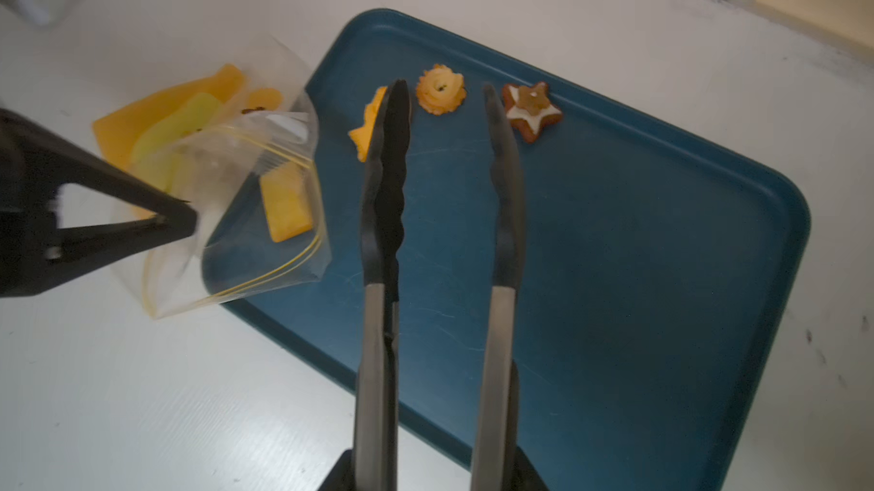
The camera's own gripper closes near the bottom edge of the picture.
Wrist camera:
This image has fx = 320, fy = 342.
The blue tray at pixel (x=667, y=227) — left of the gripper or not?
No
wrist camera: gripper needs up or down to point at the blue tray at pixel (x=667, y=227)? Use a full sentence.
To line up on the blue tray at pixel (x=667, y=227), the camera view shows the gripper should go up.
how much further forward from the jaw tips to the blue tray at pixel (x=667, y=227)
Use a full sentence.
The remaining forward travel before the fingers are even with the blue tray at pixel (x=667, y=227) is 0.165 m.
